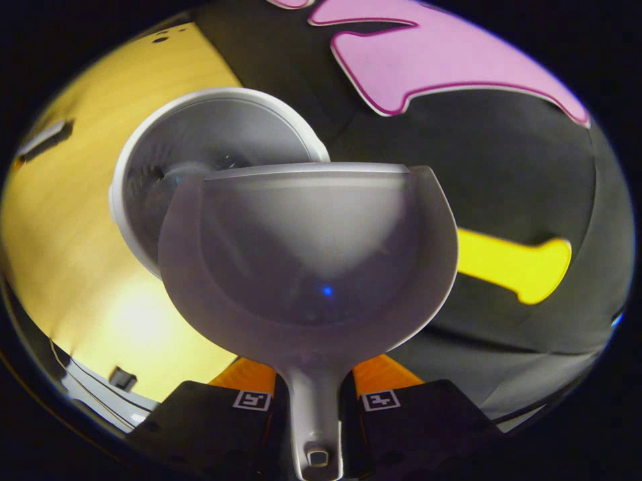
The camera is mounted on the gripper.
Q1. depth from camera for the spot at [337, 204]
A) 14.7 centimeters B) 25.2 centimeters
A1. A

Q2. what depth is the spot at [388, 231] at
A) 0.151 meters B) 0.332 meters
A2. A

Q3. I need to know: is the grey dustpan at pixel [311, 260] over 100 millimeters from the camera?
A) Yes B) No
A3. A

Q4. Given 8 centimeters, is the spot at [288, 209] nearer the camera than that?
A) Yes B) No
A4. B

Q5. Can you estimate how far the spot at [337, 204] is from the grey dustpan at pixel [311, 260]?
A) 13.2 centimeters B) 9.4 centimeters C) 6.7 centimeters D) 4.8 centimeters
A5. D

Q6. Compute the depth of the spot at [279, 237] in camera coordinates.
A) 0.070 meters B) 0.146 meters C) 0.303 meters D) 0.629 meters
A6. B

